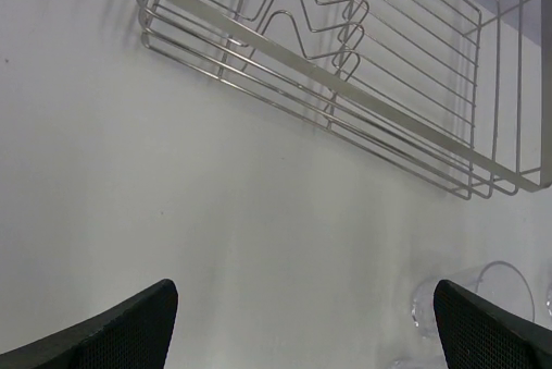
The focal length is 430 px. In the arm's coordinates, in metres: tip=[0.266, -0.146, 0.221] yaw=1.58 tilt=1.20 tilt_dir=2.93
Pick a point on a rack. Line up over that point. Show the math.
Rack: pixel (427, 77)
Going straight down, the gripper lands at: (173, 328)
Error right in the picture: about 0.272 m
Error up in the picture: about 0.306 m
Picture right, in the arm's axes = (cos(yaw), sin(yaw)) = (cos(1.58), sin(1.58)) = (-0.009, 1.000)
Picture up, in the arm's axes = (-sin(yaw), cos(yaw)) = (-1.000, -0.009)
Move = error right * picture right + error up * picture up = 0.272 * (-0.009, 1.000) + 0.306 * (-1.000, -0.009) = (-0.308, 0.269) m
Target = tip + move = (0.266, -0.146) + (-0.308, 0.269) = (-0.042, 0.123) m
Length of the move = sqrt((-0.308)^2 + 0.269^2) = 0.409 m
Lined up before moving (within 0.02 m)? 0.409 >= 0.02, so no
